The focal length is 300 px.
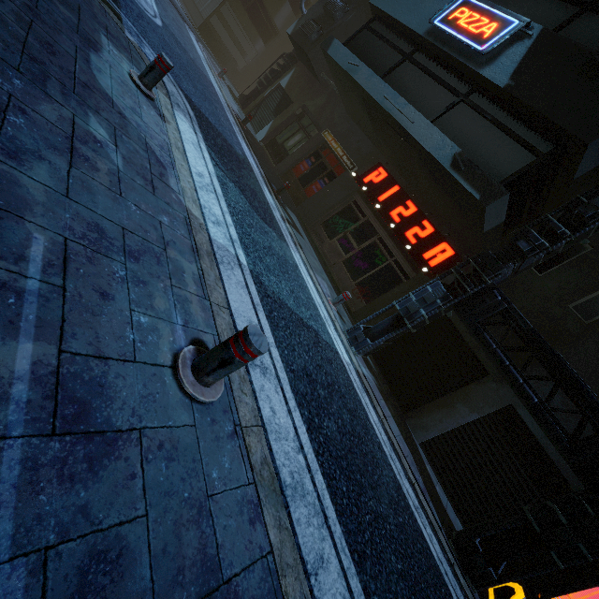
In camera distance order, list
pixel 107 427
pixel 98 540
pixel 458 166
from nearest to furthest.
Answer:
pixel 98 540 → pixel 107 427 → pixel 458 166

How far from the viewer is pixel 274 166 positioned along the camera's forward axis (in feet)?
47.8

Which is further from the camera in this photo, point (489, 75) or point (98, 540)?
point (489, 75)

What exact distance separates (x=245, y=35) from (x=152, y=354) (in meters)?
29.4

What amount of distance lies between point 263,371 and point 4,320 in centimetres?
216

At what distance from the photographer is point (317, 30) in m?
13.1

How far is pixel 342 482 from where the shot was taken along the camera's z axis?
11.0ft

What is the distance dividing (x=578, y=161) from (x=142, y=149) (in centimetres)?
804

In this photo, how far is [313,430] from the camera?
11.2 feet

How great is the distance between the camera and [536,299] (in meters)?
7.78

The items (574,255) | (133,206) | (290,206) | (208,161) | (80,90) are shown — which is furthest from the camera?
(290,206)

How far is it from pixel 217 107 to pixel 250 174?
3.68m

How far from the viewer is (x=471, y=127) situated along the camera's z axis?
729 cm

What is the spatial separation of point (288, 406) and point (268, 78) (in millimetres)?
19540

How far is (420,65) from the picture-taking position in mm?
8523

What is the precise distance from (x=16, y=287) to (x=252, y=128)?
1739 cm

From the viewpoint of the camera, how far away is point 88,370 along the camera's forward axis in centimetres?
161

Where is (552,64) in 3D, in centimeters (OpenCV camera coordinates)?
(548, -509, 648)

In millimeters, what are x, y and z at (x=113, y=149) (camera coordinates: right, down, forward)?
(-1891, -1529, 3049)

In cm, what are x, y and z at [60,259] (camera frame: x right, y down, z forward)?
(-146, -24, 183)

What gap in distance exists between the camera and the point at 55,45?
3.19 meters

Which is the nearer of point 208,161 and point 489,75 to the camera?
point 208,161

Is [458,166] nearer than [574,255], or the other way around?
[458,166]
